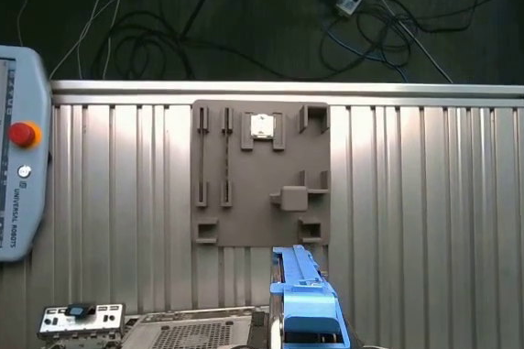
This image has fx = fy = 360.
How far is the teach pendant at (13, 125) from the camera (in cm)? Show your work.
Actual span ≈ 29.3 cm
Endpoints: (13, 47), (13, 261)
Span in pixels = 261 − 47 = 214 px
Depth = focal length × actual span / span in pixels = 360 × 29.3 / 214 = 49.3 cm
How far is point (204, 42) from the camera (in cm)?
137.5
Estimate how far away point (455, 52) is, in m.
1.443
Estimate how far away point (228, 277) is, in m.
0.540
